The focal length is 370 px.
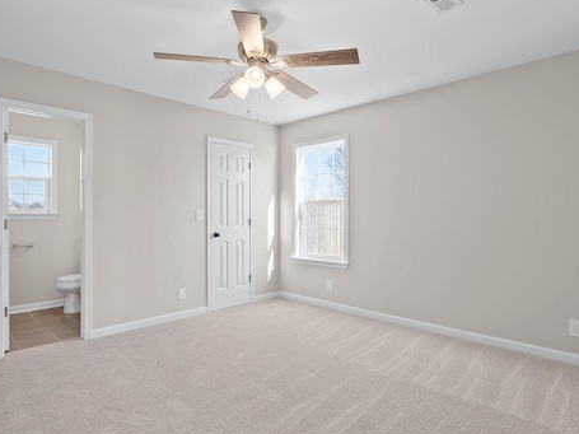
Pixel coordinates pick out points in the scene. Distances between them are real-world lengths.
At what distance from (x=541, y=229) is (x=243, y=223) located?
328 centimetres

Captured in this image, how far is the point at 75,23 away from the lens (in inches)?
98.6

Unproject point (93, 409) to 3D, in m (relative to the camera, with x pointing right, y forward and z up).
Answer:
(-1.26, 2.29, -1.23)

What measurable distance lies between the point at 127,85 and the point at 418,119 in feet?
10.2

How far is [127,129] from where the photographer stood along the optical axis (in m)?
3.82

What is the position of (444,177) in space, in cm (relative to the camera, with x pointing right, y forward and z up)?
(159, 388, 41)

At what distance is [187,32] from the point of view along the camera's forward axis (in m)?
2.65

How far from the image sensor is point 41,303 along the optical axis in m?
4.77

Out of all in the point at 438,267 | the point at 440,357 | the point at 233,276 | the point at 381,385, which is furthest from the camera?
the point at 233,276

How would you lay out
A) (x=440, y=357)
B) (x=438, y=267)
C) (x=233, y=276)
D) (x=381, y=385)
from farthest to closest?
(x=233, y=276)
(x=438, y=267)
(x=440, y=357)
(x=381, y=385)

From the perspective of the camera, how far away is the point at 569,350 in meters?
3.18

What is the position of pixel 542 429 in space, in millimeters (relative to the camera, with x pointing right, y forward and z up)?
(1453, 2223, -1225)

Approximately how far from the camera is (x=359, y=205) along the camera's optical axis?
15.0 ft

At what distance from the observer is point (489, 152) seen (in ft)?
11.7

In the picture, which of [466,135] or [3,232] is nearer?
[3,232]

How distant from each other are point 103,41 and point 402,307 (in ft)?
12.8

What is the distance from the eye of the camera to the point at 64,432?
2.04m

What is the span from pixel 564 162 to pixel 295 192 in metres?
3.04

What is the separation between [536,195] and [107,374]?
3.86m

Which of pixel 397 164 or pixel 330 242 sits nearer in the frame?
pixel 397 164

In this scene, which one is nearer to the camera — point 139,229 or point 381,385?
point 381,385

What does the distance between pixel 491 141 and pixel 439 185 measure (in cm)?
62

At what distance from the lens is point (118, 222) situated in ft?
12.3
